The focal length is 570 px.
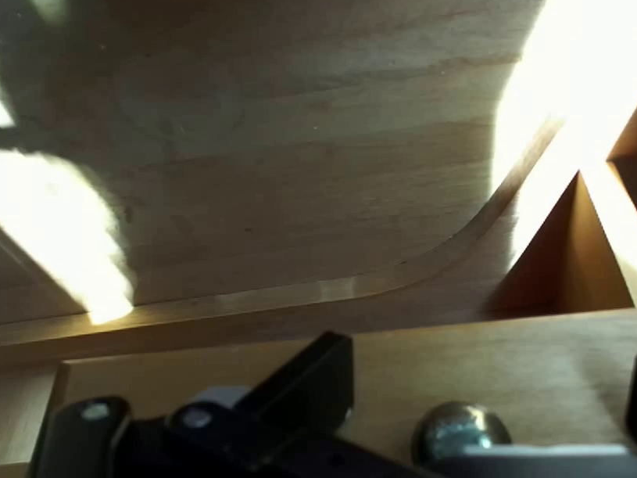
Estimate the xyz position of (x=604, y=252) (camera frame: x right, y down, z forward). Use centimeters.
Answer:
(14.1, 0.7, 27.0)

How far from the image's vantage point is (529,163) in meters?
0.305

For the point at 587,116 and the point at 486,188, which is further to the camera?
the point at 486,188

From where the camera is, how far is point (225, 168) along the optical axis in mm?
317

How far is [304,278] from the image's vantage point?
1.299 feet

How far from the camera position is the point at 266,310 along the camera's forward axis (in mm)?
399

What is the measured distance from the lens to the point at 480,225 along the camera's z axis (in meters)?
0.341

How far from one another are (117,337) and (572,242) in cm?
31.1

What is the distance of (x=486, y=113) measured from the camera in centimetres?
28.7

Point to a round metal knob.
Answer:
(458,429)

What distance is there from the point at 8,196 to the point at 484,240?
271mm

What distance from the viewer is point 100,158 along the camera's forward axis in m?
0.312

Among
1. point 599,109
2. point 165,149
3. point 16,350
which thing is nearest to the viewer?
point 599,109

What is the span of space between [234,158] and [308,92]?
0.193 feet

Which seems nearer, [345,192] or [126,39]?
[126,39]

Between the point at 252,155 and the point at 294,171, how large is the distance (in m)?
0.024

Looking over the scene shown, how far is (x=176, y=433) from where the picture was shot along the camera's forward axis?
98 millimetres

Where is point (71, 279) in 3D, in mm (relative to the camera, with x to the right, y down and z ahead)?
(-162, 27, 396)
